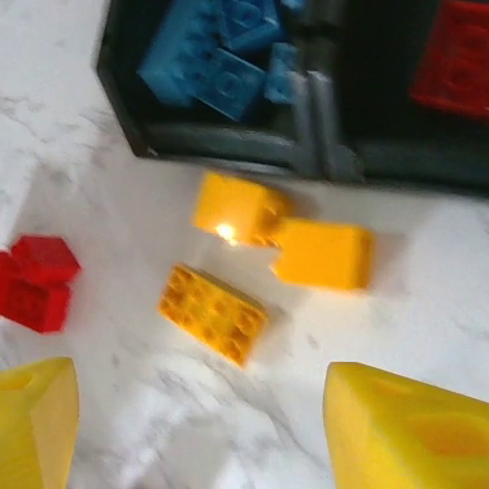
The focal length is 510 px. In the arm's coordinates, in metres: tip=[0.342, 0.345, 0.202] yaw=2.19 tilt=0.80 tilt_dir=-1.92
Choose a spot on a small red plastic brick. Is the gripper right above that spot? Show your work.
Small red plastic brick: at (474, 39)
Where the gripper would land: (396, 329)
Error right in the picture ~ 0.049 m
Error up in the picture ~ 0.129 m
Picture right, in the arm's axes = (cos(yaw), sin(yaw)) = (cos(2.19), sin(2.19)) = (-0.580, 0.814)
Picture up, in the arm's axes = (-sin(yaw), cos(yaw)) = (-0.814, -0.580)
Move = error right * picture right + error up * picture up = 0.049 * (-0.580, 0.814) + 0.129 * (-0.814, -0.580) = (-0.133, -0.035) m
Goal = tip + move = (0.342, 0.345) + (-0.133, -0.035) = (0.209, 0.310) m
Distance to move = sqrt((-0.133)**2 + (-0.035)**2) = 0.138 m
Lined up (within 0.02 m)? 0.138 >= 0.02, so no
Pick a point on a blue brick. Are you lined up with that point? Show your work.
Blue brick: at (248, 17)
Where the gripper would land: (396, 329)
Error right in the picture ~ -0.062 m
Error up in the picture ~ 0.172 m
Picture right, in the arm's axes = (cos(yaw), sin(yaw)) = (cos(2.19), sin(2.19)) = (-0.580, 0.814)
Picture up, in the arm's axes = (-sin(yaw), cos(yaw)) = (-0.814, -0.580)
Move = error right * picture right + error up * picture up = -0.062 * (-0.580, 0.814) + 0.172 * (-0.814, -0.580) = (-0.104, -0.150) m
Goal = tip + move = (0.342, 0.345) + (-0.104, -0.150) = (0.238, 0.195) m
Distance to move = sqrt((-0.104)**2 + (-0.150)**2) = 0.183 m
Lined up (within 0.02 m)? 0.183 >= 0.02, so no
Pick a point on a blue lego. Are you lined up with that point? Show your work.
Blue lego: at (174, 69)
Where the gripper would land: (396, 329)
Error right in the picture ~ -0.101 m
Error up in the picture ~ 0.143 m
Picture right, in the arm's axes = (cos(yaw), sin(yaw)) = (cos(2.19), sin(2.19)) = (-0.580, 0.814)
Picture up, in the arm's axes = (-sin(yaw), cos(yaw)) = (-0.814, -0.580)
Move = error right * picture right + error up * picture up = -0.101 * (-0.580, 0.814) + 0.143 * (-0.814, -0.580) = (-0.058, -0.165) m
Goal = tip + move = (0.342, 0.345) + (-0.058, -0.165) = (0.284, 0.180) m
Distance to move = sqrt((-0.058)**2 + (-0.165)**2) = 0.175 m
Lined up (within 0.02 m)? 0.175 >= 0.02, so no
